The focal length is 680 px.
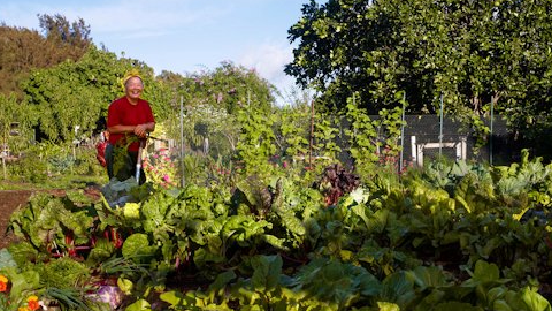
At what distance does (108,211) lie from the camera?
189 inches

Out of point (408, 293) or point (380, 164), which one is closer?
point (408, 293)

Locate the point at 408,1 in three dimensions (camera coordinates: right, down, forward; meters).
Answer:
(3.22, -3.72, 16.47)

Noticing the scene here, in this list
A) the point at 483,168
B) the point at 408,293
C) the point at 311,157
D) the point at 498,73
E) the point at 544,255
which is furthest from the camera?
the point at 498,73

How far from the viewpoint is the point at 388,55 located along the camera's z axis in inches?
662

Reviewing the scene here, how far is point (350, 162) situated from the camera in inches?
496

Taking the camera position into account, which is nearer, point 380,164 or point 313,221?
point 313,221

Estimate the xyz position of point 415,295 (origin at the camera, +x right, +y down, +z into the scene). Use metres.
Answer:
(0.54, 0.54, 2.61)

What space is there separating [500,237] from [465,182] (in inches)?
55.3

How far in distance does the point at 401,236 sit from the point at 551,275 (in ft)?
2.96

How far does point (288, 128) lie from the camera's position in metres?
11.2

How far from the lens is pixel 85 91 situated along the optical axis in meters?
29.6

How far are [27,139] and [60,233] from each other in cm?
1515

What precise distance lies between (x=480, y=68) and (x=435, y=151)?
9.97ft

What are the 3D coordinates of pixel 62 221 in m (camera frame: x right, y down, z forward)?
(-1.38, 0.43, 4.50)

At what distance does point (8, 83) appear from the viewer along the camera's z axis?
147ft

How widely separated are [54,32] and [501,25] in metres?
46.1

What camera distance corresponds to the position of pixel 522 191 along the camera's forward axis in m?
5.38

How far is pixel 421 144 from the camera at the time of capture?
1453 cm

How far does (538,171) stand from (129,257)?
12.9 ft

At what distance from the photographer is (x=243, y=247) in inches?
181

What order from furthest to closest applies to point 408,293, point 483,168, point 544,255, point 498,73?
1. point 498,73
2. point 483,168
3. point 544,255
4. point 408,293

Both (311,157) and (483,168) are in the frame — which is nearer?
(483,168)
